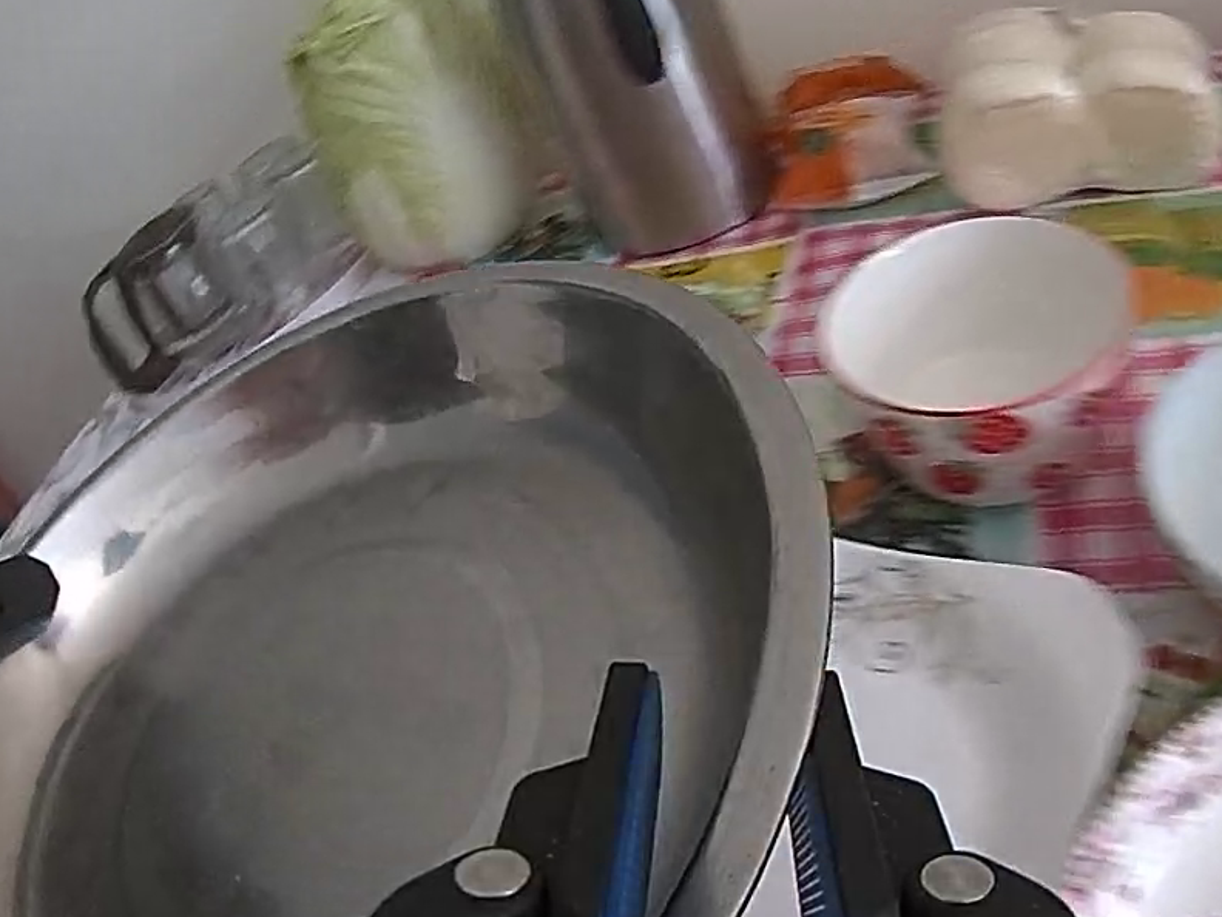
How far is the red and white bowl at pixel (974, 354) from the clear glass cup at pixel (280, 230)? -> As the crow flies, the red and white bowl at pixel (974, 354) to the clear glass cup at pixel (280, 230) is 52.1 centimeters.
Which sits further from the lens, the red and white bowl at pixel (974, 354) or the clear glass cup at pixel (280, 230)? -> Of the pair the clear glass cup at pixel (280, 230) and the red and white bowl at pixel (974, 354), the one farther out is the clear glass cup.
